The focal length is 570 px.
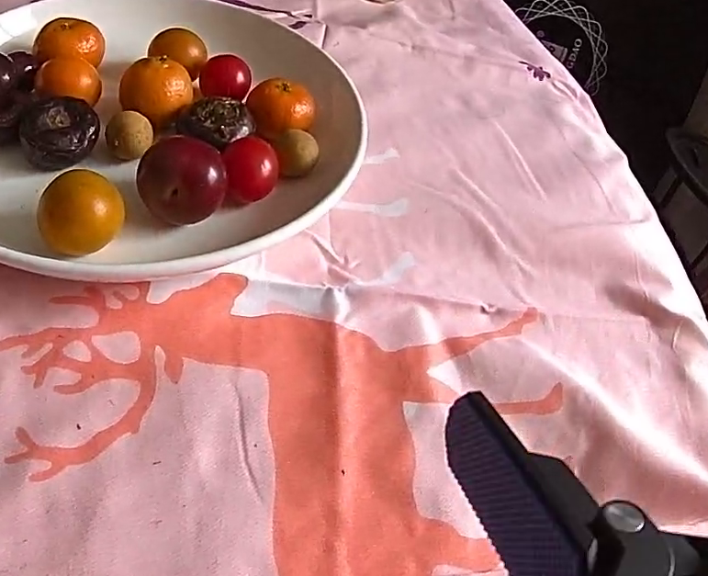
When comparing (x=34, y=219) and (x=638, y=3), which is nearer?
(x=34, y=219)

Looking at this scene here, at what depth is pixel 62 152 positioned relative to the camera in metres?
0.238

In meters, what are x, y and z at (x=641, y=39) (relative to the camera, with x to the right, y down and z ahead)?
(0.770, -0.589, 1.208)

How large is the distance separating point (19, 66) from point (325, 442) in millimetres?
258

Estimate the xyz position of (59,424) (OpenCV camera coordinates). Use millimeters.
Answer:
(-104, 52, 182)

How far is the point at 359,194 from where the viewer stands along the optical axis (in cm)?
29.9

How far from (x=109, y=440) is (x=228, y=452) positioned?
0.143 ft

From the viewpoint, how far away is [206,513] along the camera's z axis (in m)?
0.180

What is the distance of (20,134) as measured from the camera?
23.2 centimetres

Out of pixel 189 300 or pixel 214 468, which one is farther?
pixel 189 300

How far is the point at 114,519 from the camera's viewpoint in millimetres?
168

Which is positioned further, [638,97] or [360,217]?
[638,97]

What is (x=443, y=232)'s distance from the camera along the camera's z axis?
29.5cm

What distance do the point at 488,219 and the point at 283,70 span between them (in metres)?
0.155

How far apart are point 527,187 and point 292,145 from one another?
0.513ft

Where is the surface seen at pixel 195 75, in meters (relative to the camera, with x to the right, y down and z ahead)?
(-0.090, -0.125, 0.306)

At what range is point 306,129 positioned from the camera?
29.8 centimetres

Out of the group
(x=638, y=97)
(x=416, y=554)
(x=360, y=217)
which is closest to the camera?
(x=416, y=554)

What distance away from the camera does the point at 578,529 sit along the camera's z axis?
75 millimetres

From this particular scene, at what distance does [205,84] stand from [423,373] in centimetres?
19.7

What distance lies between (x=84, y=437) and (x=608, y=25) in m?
1.428

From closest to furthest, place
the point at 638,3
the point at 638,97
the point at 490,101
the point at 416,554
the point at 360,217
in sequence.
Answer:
1. the point at 416,554
2. the point at 360,217
3. the point at 490,101
4. the point at 638,3
5. the point at 638,97

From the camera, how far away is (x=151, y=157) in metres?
0.226
